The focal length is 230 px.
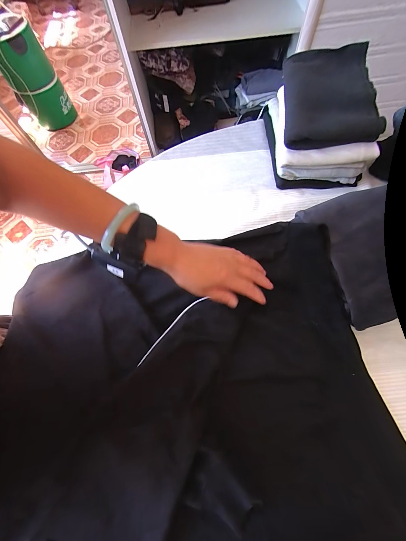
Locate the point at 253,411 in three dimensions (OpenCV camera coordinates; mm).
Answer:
(67, 188, 305)

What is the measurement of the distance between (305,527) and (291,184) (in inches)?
19.81

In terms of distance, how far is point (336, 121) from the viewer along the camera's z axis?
0.37m

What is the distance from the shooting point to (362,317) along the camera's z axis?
12.36 inches

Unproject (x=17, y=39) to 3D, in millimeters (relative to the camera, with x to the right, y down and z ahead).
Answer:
(-1035, -1293, 1276)

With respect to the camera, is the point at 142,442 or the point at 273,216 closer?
the point at 142,442

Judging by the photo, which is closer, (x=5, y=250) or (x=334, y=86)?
(x=334, y=86)

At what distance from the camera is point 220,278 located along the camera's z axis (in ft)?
0.98

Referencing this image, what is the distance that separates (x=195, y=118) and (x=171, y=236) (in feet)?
4.67

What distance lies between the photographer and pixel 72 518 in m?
0.28

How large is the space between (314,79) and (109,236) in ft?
1.40

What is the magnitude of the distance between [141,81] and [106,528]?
1565mm

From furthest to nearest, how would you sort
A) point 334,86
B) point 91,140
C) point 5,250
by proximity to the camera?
point 91,140 > point 5,250 > point 334,86

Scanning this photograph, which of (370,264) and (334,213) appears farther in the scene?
(334,213)

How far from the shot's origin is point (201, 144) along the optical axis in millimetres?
526

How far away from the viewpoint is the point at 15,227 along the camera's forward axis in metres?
1.35

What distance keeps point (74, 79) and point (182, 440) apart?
2580 mm

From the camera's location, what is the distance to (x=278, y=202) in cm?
44.3

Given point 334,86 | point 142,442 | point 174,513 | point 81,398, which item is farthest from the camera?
point 334,86

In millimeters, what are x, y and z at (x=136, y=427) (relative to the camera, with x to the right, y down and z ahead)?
(-88, 210, 304)

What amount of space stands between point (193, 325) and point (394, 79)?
142.7cm

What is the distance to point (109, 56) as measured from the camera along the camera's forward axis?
6.052 feet

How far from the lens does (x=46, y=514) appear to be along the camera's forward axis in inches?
11.13
